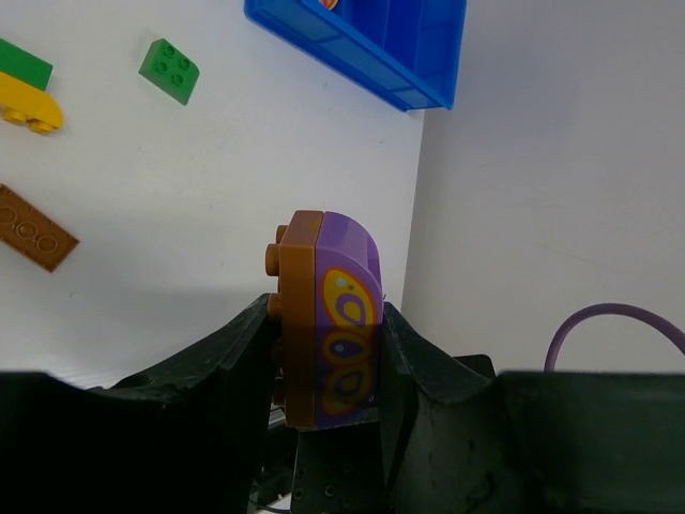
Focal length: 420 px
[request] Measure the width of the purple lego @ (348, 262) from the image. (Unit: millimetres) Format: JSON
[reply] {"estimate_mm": 18}
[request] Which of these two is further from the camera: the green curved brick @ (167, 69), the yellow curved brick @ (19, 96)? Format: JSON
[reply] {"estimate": "green curved brick"}
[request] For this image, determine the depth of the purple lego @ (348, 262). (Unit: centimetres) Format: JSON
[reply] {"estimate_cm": 11.2}
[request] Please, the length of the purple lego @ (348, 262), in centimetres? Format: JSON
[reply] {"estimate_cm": 6.6}
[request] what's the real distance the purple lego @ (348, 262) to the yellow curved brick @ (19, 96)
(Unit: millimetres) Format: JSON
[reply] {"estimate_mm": 284}
